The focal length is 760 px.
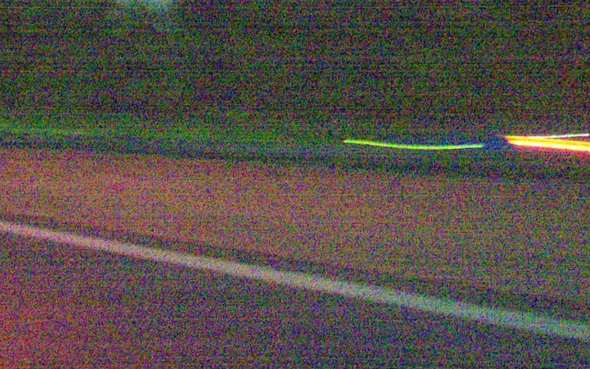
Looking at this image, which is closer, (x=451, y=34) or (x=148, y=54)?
(x=451, y=34)

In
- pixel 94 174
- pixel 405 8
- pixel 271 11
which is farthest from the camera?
pixel 271 11

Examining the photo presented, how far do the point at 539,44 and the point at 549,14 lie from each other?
6.93ft

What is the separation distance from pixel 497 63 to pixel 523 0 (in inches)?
101

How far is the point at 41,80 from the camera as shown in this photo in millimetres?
47046

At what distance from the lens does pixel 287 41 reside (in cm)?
3545

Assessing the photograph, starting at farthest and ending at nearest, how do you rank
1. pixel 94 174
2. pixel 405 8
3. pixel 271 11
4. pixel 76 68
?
pixel 76 68 > pixel 271 11 > pixel 405 8 > pixel 94 174

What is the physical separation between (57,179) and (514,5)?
25704 millimetres

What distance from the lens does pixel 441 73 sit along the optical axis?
31412 millimetres

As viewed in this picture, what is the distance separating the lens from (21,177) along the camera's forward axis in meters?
9.22

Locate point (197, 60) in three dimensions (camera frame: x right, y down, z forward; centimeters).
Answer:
(-538, -661, 4155)

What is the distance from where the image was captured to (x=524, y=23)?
32.3 m

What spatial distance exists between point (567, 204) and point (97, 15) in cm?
4109

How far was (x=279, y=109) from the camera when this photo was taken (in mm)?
36685

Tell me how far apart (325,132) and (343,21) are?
18.5 ft

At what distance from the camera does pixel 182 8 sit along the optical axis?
39.7 m

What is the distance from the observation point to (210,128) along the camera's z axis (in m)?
38.3

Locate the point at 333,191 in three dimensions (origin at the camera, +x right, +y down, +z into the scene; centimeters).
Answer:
(31, 5, 665)

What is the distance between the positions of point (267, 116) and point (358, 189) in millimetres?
30789

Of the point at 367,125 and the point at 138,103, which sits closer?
the point at 367,125

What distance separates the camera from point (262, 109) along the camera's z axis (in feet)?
122

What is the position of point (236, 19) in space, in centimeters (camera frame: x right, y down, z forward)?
(-294, -804, 3775)

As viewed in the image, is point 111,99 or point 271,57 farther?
point 111,99
